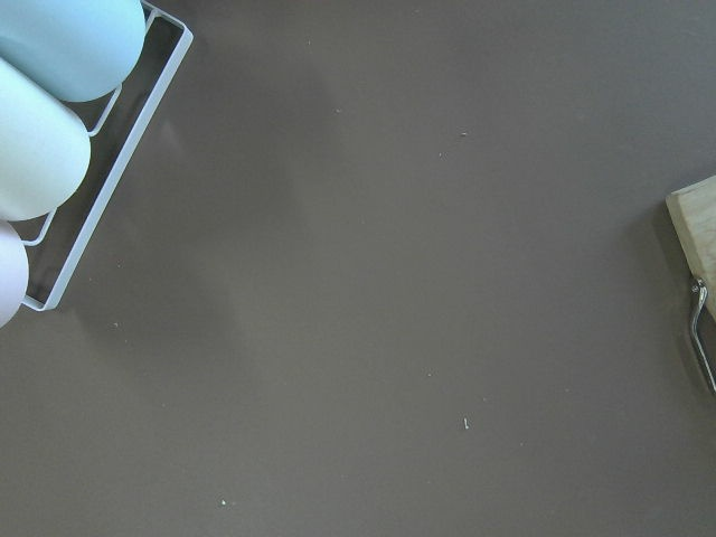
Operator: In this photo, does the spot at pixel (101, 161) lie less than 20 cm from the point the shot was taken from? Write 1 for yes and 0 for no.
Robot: 0
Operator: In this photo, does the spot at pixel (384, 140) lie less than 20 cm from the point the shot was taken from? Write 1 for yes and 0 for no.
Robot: 0
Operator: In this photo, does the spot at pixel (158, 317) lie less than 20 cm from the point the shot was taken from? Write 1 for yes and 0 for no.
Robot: 0
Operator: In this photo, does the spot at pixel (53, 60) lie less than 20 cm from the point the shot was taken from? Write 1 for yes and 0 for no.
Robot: 0
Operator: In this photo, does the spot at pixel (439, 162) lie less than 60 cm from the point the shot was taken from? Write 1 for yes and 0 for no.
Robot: 1
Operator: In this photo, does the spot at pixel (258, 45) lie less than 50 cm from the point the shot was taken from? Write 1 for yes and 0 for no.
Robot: 1
